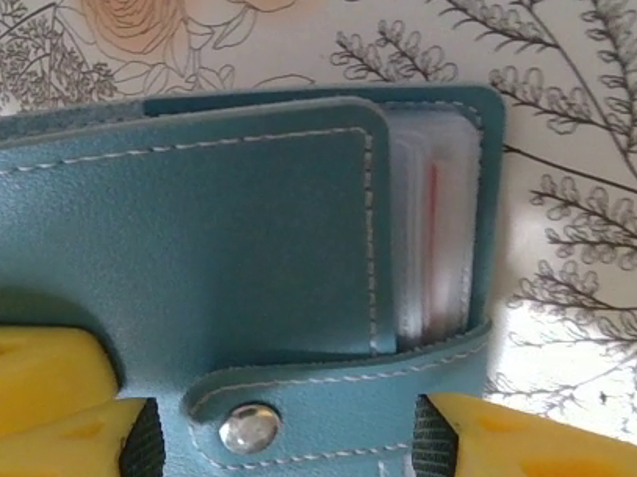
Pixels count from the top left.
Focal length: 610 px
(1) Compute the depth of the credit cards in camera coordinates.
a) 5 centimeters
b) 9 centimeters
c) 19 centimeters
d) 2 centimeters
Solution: b)
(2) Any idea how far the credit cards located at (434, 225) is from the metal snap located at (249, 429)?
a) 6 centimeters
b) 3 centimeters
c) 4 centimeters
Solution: c)
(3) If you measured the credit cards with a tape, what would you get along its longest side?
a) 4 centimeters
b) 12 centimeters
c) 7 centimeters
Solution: a)
